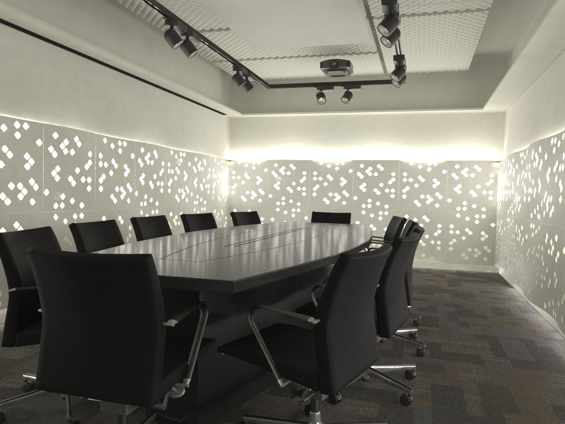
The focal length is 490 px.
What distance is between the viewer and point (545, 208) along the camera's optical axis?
3.62 metres

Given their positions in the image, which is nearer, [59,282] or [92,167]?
[59,282]

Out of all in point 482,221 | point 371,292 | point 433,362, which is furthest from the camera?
point 482,221

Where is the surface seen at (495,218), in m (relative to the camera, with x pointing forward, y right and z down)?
(6.07, 2.64, 0.08)

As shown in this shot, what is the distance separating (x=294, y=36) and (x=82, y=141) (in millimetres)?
1902

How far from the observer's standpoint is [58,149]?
147 inches

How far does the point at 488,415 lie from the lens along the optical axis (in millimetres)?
2107

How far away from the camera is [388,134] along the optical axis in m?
6.53

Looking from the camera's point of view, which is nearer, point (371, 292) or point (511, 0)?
point (371, 292)

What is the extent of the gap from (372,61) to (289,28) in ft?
7.50

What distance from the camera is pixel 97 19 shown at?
13.8ft

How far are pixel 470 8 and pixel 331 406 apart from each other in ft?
11.2

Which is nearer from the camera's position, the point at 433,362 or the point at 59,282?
the point at 59,282

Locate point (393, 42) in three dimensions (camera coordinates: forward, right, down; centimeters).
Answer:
(308, 70, -106)

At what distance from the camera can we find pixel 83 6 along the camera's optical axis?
4.04m

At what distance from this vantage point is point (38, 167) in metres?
3.55

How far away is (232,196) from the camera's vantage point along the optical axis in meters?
7.01

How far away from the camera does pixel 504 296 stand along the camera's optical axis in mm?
4705

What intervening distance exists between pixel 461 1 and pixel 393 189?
2851 mm

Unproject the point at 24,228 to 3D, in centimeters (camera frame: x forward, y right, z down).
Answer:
(343, -181, 12)

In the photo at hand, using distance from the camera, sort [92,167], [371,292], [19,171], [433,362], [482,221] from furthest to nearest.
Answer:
[482,221] → [92,167] → [19,171] → [433,362] → [371,292]

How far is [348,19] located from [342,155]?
3375 mm

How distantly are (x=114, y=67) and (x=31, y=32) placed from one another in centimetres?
97
